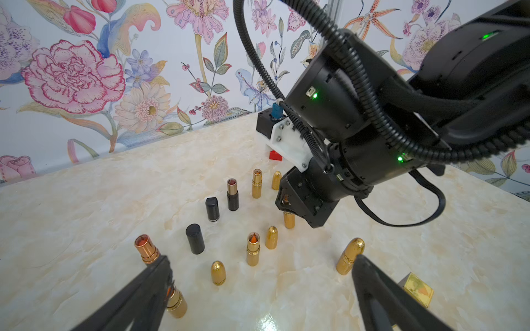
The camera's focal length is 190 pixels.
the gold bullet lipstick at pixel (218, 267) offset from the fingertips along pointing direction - 9 centimetres
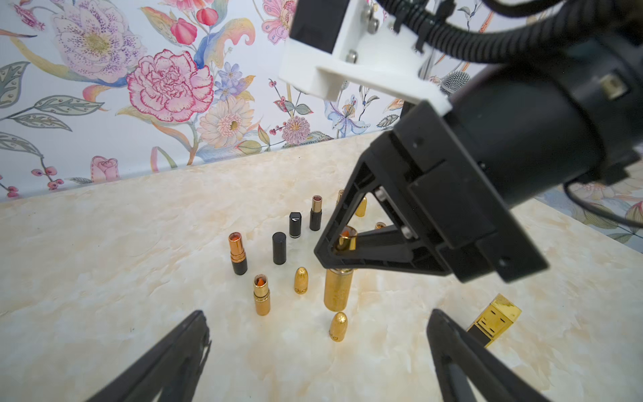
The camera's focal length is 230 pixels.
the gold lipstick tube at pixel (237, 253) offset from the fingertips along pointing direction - 17 centimetres
